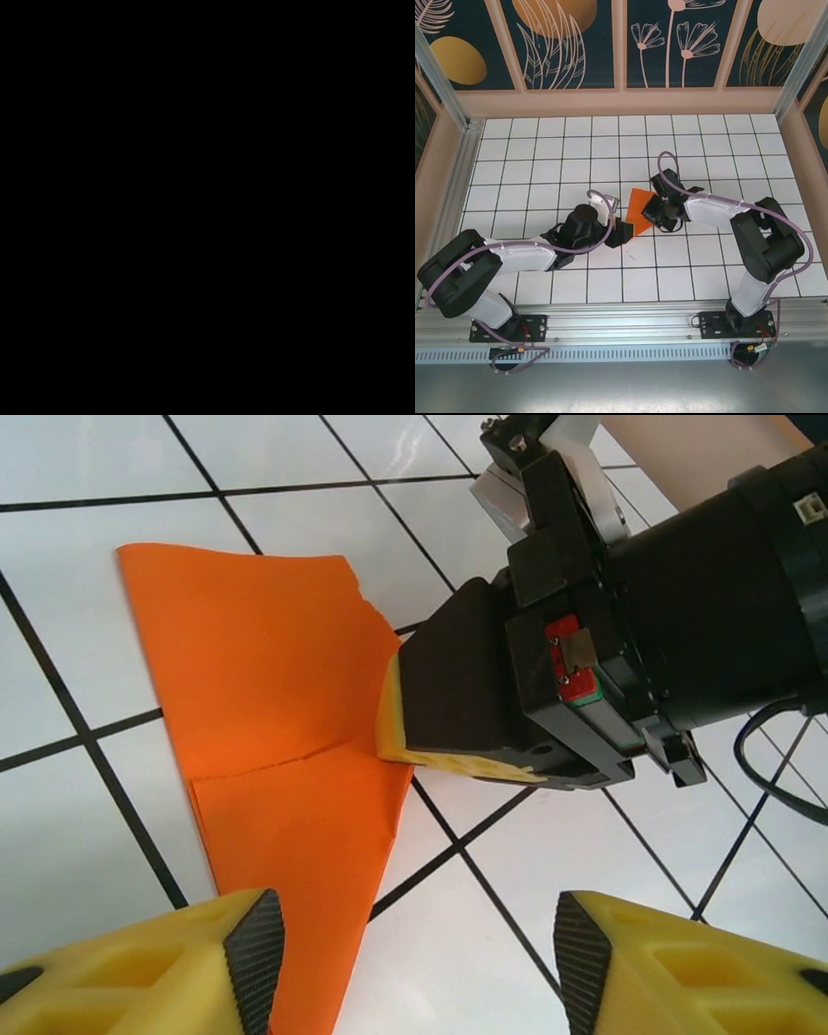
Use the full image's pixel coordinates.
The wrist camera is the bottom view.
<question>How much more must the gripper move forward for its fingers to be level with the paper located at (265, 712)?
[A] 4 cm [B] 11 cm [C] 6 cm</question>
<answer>[B]</answer>
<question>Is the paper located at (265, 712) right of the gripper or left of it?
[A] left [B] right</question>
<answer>[A]</answer>
